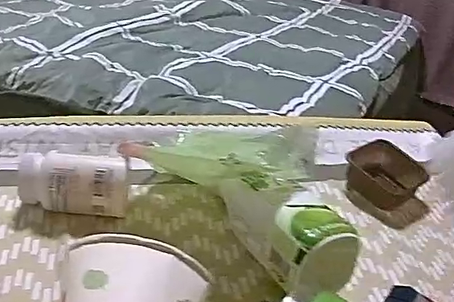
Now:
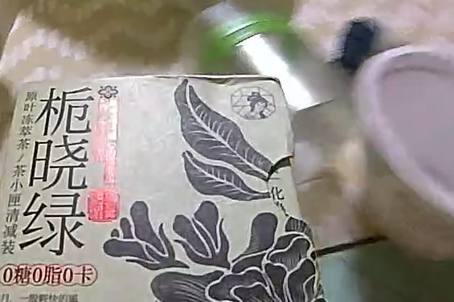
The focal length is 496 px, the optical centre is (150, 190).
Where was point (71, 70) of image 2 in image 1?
out of view
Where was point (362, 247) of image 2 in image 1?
out of view
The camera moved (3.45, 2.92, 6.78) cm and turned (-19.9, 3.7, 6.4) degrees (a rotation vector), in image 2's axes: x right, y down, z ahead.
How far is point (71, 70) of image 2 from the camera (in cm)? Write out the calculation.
Match in image 1: out of view, so can't triangulate
Depth by eye ≈ 25.0 cm
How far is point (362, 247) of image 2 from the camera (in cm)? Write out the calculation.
Match in image 1: out of view, so can't triangulate
Depth by eye ≈ 18.7 cm
